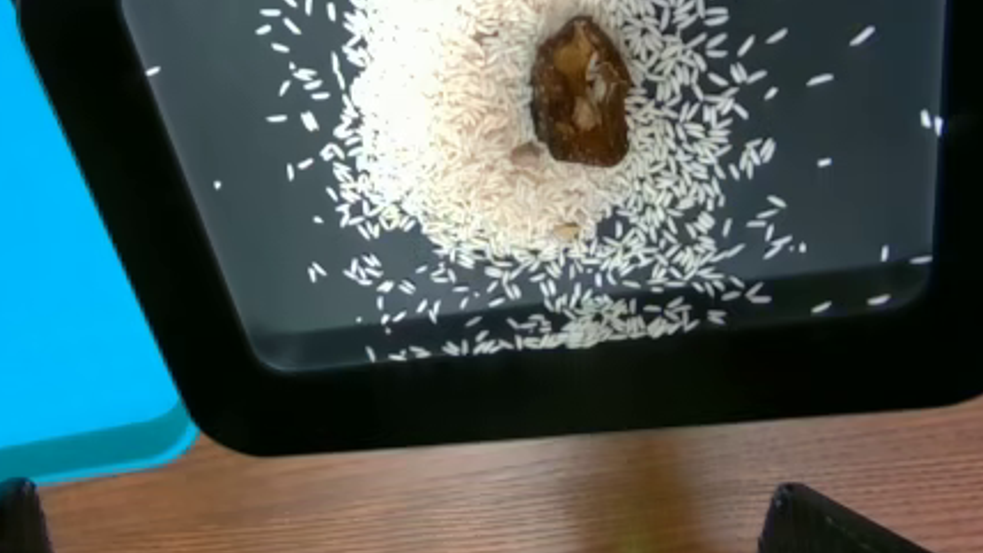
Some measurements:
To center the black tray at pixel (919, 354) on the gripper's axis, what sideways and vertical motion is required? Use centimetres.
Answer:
right by 16.9; down by 6.1
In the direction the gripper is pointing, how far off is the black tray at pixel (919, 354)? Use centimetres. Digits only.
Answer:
13.5
